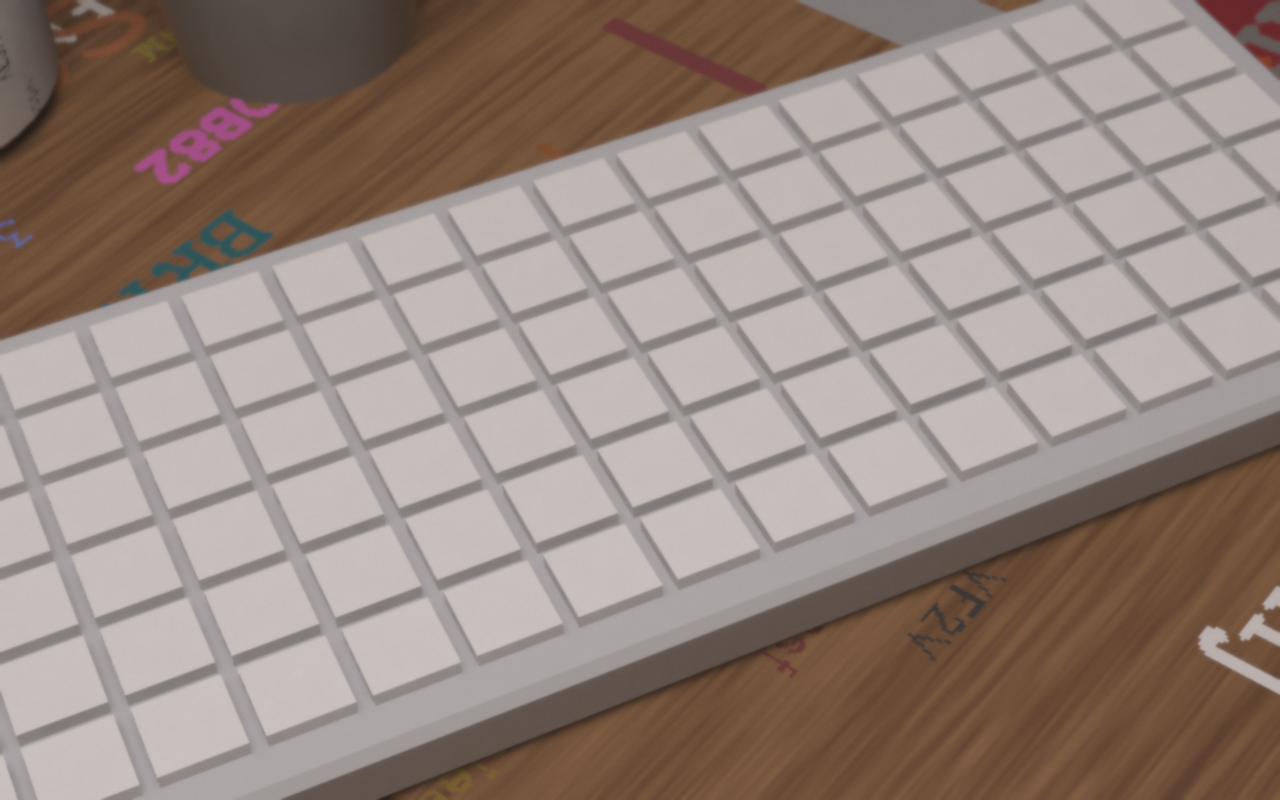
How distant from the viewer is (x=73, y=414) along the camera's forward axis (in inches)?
18.04

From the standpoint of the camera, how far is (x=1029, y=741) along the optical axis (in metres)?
0.416

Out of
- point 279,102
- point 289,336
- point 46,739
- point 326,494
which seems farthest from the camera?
point 279,102

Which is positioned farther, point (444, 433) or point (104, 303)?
point (104, 303)

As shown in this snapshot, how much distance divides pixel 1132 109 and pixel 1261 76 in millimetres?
31

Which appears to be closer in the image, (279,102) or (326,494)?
(326,494)

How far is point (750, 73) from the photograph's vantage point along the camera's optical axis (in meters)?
0.549

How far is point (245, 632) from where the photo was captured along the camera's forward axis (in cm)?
41.9

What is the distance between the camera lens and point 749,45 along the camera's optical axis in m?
0.557

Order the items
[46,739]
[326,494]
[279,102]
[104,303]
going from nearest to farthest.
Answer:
[46,739] < [326,494] < [104,303] < [279,102]

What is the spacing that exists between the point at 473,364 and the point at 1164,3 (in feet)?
0.599

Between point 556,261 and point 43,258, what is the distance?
0.379 ft

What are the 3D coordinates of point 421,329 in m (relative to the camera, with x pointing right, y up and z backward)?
(-0.043, 0.014, -0.470)

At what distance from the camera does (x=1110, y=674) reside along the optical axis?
42.5cm

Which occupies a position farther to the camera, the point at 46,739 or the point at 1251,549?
the point at 1251,549

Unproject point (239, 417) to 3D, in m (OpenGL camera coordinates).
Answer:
(-0.076, -0.003, -0.459)

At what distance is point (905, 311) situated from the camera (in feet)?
1.535

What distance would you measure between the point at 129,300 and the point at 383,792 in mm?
128

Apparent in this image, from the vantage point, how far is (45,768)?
0.400 m

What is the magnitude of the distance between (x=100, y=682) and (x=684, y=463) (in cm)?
11.1

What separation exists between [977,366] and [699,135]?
3.45 inches

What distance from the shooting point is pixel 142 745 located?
0.406 meters

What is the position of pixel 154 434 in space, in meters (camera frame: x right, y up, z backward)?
(-0.091, -0.006, -0.453)
